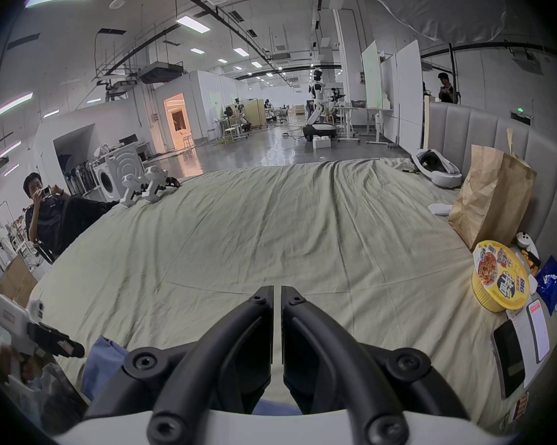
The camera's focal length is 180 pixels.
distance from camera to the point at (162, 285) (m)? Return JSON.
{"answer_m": 0.36}
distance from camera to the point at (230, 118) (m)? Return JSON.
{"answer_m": 5.40}
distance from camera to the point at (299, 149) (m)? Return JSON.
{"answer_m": 3.37}
